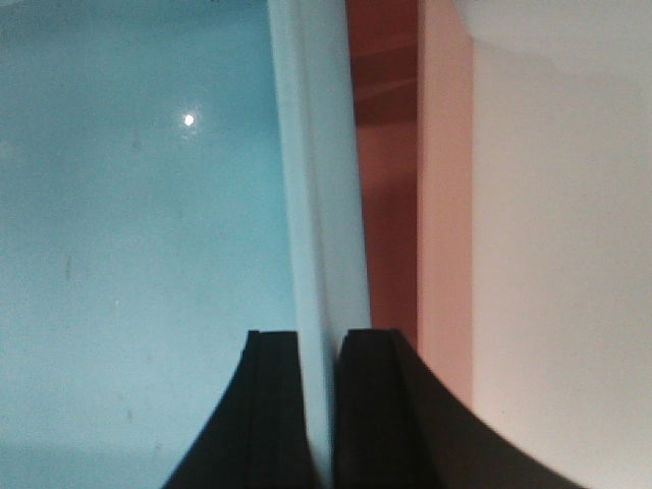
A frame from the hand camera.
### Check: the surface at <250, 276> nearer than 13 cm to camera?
No.

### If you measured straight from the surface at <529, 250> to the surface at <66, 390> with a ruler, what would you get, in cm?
Roughly 22.6 cm.

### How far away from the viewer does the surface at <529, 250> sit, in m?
Roughly 0.256 m.

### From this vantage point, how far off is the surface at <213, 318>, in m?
Roughly 0.191 m.

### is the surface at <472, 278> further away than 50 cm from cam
No.

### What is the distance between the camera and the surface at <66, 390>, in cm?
Roughly 21.8 cm.

